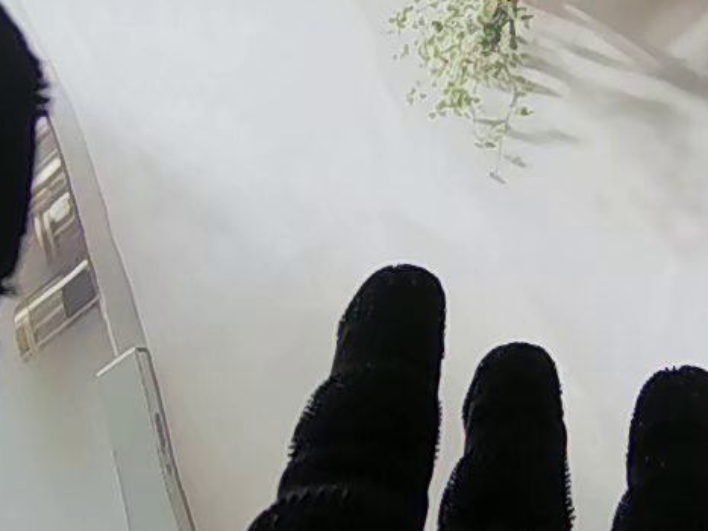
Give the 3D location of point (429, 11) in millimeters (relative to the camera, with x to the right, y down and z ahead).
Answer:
(71, -234, 745)

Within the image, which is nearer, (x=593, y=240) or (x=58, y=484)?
(x=593, y=240)

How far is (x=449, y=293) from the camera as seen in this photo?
26.87 inches

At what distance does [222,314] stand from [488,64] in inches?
13.52

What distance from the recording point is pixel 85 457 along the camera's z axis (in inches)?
34.32

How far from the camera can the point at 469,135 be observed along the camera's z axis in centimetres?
69.9

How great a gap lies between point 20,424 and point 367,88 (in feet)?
1.692

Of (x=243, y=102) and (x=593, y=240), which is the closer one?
(x=593, y=240)

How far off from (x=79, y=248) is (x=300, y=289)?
1.014ft

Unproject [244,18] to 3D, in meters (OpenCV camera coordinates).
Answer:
(-0.112, -0.262, 0.882)

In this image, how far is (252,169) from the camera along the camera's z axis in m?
0.834

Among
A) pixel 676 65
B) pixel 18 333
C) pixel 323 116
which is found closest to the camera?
pixel 676 65

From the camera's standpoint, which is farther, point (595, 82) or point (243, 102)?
point (243, 102)

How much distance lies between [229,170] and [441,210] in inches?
9.90

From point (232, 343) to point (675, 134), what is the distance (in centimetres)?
44.0

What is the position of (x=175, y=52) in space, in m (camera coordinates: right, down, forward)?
(-0.193, -0.237, 0.930)

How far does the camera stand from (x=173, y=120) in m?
0.909

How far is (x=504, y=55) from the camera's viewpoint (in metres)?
0.690

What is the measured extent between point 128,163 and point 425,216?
38.4cm

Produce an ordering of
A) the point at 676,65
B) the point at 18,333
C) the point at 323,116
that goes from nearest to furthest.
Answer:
the point at 676,65 < the point at 323,116 < the point at 18,333

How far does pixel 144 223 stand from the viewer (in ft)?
2.952

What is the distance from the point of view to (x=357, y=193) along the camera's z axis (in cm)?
75.6

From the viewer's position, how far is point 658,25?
0.614m
